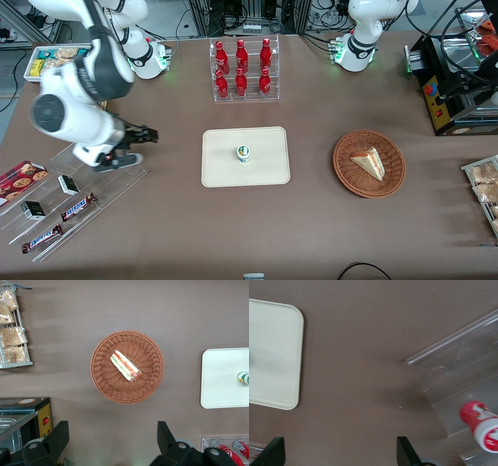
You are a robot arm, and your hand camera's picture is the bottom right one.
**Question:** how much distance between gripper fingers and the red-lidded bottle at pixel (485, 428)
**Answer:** ~26.0 cm.

